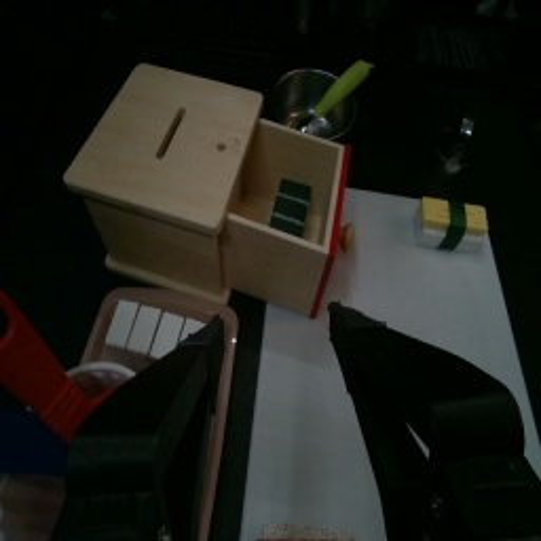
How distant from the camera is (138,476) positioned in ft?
0.226

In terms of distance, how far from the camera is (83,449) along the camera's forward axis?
7.0 centimetres

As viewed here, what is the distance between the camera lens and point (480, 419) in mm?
72
